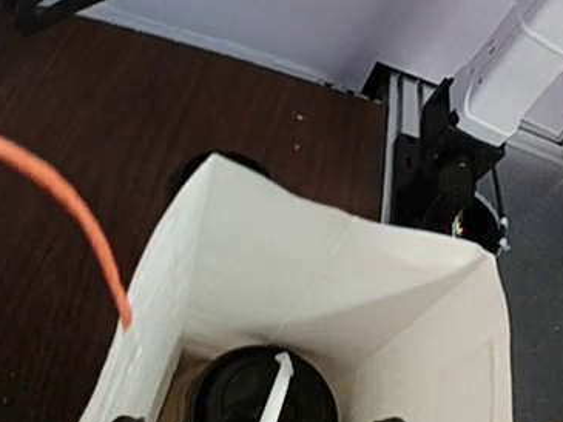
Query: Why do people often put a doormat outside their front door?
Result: So that people can wipe dirt off their shoes before coming in.
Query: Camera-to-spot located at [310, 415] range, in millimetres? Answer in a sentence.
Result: I'd estimate 283 mm.
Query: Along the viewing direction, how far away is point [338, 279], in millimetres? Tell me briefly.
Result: Looks like 217 mm.
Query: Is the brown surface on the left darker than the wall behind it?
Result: Yes, it's darker.
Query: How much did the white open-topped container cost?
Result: Can't tell from the photo.
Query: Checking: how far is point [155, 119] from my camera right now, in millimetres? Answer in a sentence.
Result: That's 529 mm.
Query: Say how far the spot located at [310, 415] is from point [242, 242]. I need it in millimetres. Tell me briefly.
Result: About 132 mm.
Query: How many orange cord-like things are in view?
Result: There is one orange cord-like thing.
